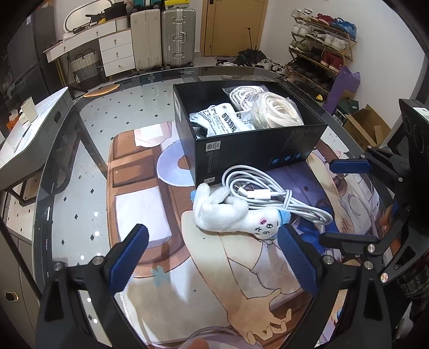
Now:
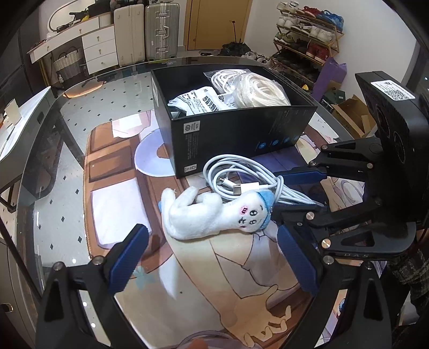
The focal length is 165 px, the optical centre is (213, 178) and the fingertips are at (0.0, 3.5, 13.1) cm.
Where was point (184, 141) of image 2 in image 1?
[205, 157]
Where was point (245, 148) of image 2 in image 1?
[259, 162]
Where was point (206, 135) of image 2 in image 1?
[225, 152]
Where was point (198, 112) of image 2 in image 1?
[218, 130]
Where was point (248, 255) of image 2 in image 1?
[256, 260]
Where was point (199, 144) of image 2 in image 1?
[219, 160]
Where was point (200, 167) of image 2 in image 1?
[218, 179]
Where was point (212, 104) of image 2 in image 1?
[230, 122]
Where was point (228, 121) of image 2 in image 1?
[245, 140]
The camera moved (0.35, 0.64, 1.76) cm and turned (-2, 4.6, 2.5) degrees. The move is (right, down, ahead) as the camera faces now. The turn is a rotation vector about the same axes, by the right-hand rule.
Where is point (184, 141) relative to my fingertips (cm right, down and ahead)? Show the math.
Match in image 1: (205, 157)
Lens distortion: too large to triangulate
Estimated depth ≈ 12.7 cm
Right of the camera = (x - centre x) · depth / focal length = (184 - 213) · 12.7 / 165 = -2.2 cm
Down from the camera = (y - centre y) · depth / focal length = (141 - 178) · 12.7 / 165 = -2.8 cm
Offset = (right, down, depth) - fingertips = (-2.2, -2.8, 12.7) - (0.0, 3.5, 13.1) = (-2.2, -6.3, -0.4) cm
Would the fingertips close on that exact spot? no
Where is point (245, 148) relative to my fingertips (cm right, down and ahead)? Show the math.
Match in image 1: (259, 162)
Lens distortion: small
Corrected for the turn = (259, 162) rotated by (2, -4.6, -2.5) degrees = (244, 155)
Disparity in y = 155 - 148 = 7 px, too small to triangulate
Estimated depth ≈ 17.3 cm
Right of the camera = (x - centre x) · depth / focal length = (245 - 213) · 17.3 / 165 = 3.4 cm
Down from the camera = (y - centre y) · depth / focal length = (148 - 178) · 17.3 / 165 = -3.1 cm
Offset = (right, down, depth) - fingertips = (3.4, -3.1, 17.3) - (0.0, 3.5, 13.1) = (3.4, -6.6, 4.2) cm
Would the fingertips close on that exact spot? no
